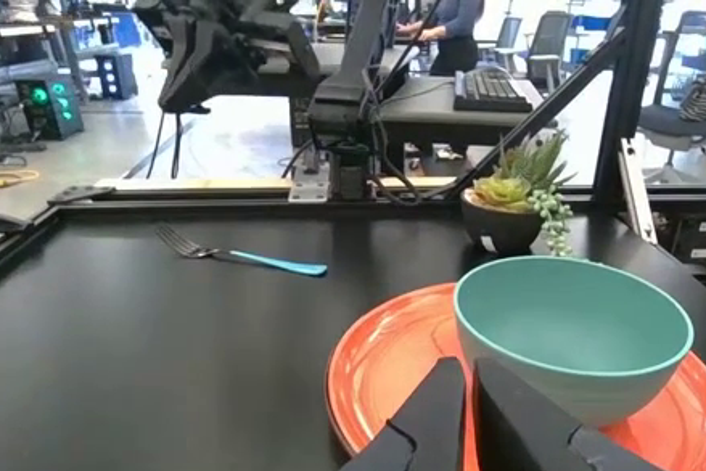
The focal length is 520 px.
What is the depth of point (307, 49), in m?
0.43
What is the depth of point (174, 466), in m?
0.31
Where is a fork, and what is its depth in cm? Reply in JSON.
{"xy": [177, 241], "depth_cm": 59.0}
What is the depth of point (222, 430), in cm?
33.7
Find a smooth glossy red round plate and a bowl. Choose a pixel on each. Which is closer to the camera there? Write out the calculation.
Smooth glossy red round plate: at (681, 433), depth ~ 32.0 cm
Bowl: at (566, 319), depth ~ 39.9 cm
Compare the depths: 32.0 < 39.9
Closer: smooth glossy red round plate
